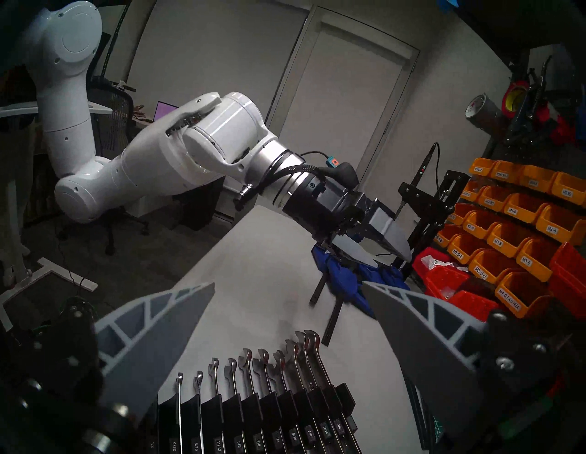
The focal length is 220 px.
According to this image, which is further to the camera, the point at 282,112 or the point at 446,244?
the point at 282,112

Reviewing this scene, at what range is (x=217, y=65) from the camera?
202.2 centimetres

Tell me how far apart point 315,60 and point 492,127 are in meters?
1.93

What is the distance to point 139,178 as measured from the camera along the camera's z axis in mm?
332

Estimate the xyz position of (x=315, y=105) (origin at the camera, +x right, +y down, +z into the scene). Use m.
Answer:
(0.248, -1.149, 2.071)

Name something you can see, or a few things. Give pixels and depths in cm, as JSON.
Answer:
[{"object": "case", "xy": [253, 412], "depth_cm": 18.3}]

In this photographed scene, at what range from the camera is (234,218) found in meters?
2.60

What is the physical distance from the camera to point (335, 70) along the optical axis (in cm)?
194.9

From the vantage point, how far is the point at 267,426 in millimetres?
183

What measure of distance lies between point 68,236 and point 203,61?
1.99 m

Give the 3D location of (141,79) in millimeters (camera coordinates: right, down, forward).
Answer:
(-1633, -1605, 2116)

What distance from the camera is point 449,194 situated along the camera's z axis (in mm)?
563

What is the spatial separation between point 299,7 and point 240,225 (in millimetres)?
2356

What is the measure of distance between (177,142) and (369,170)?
2213 millimetres

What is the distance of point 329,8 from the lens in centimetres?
171.9

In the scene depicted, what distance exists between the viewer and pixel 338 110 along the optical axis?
2.07 meters

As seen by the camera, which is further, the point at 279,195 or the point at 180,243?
the point at 180,243
